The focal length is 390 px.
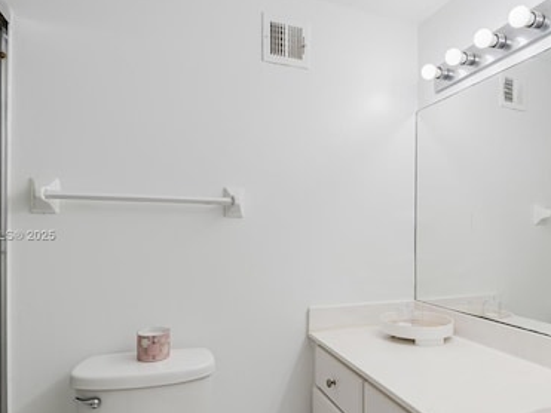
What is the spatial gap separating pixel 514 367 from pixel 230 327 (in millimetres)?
1066

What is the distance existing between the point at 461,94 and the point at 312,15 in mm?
739

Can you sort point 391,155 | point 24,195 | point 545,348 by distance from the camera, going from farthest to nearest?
point 391,155, point 24,195, point 545,348

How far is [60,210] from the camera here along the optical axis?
153 centimetres

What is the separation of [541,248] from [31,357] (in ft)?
5.96

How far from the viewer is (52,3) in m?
1.58

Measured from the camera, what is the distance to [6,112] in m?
1.52

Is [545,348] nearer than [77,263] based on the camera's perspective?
Yes

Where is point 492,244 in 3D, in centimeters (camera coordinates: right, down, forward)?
(89, 15, 148)

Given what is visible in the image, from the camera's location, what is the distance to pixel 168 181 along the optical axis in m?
1.61

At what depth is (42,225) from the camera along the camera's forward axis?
152cm

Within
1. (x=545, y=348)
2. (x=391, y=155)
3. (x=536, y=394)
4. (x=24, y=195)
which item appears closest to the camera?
(x=536, y=394)

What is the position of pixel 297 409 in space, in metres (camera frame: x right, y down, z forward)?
(0.11, 0.88, 1.66)

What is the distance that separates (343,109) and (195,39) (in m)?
0.66

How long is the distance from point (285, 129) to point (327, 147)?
200 millimetres

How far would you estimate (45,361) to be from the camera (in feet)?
4.88

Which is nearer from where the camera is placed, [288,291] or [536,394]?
[536,394]

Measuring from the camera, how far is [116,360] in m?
1.45

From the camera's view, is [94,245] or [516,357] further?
[94,245]

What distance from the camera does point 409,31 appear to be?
1.94 m

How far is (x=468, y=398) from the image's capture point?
0.94 meters

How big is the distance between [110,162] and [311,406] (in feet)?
4.18

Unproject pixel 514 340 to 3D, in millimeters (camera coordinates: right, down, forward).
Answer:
(871, 488, 1279)
